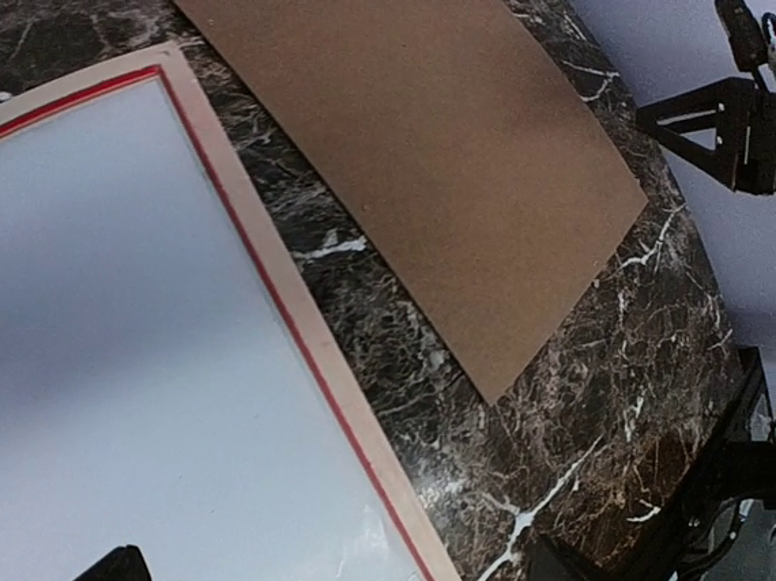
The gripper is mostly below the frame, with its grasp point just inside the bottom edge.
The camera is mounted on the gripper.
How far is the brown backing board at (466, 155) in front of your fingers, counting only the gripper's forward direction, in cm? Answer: 27.3 cm ahead.
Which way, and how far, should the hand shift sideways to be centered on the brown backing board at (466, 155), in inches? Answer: 3.7 in to the right, more or less.
